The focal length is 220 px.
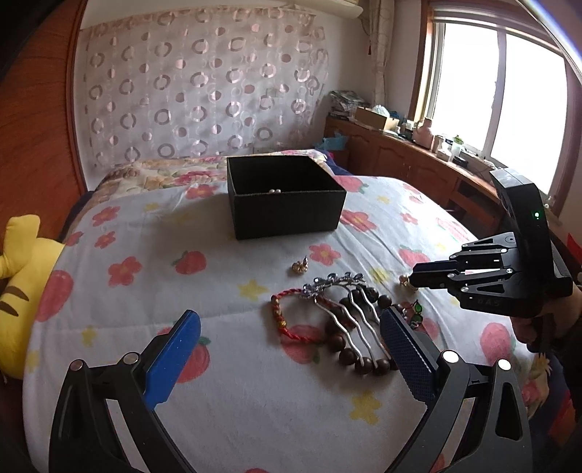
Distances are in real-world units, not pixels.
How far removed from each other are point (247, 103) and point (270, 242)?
77.62 inches

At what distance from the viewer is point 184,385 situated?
12.1 centimetres

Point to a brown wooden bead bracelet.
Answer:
[360,356]

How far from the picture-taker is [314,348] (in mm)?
158

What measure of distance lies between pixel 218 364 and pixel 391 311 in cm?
12.1

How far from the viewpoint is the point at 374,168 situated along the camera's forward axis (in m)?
1.651

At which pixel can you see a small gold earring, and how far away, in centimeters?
[299, 266], 21.9 centimeters

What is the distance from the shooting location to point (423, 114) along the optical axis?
4.989 ft

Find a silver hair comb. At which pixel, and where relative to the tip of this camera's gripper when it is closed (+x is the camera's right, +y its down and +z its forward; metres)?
(359, 325), offset (0.058, 0.031, 0.044)

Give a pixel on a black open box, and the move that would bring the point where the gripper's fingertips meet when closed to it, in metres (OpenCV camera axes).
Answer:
(285, 197), offset (-0.005, -0.087, 0.098)

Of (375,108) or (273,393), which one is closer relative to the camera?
(273,393)

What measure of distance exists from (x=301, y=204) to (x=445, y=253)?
0.749 ft

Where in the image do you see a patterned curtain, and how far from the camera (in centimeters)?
[203,91], 146.6 centimeters

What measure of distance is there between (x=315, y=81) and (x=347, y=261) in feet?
7.234

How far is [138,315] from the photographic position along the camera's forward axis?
15.6cm

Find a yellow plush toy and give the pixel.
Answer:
(18,290)

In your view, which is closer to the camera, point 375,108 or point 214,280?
point 214,280

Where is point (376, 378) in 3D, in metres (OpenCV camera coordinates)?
(0.065, 0.099, 0.139)

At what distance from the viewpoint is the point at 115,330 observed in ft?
0.454

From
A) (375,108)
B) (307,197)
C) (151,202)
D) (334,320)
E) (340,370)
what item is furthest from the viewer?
(375,108)

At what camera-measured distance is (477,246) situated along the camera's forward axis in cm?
18.5

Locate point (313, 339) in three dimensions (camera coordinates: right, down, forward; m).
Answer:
(0.018, 0.071, 0.162)

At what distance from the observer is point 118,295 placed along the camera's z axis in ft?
0.542
